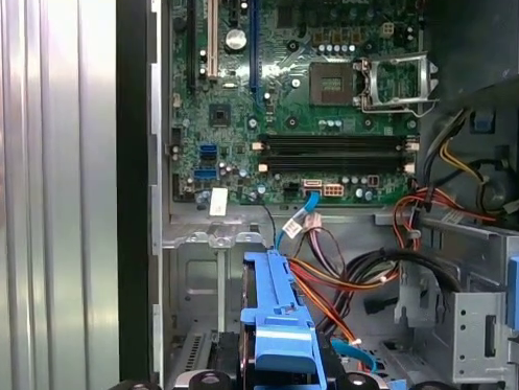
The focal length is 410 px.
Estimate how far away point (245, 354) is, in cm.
12.8
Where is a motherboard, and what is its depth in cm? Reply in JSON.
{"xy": [280, 119], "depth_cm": 40.8}
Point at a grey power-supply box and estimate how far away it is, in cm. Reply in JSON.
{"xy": [504, 9], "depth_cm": 28.2}
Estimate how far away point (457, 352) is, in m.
0.27
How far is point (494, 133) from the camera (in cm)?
41.8
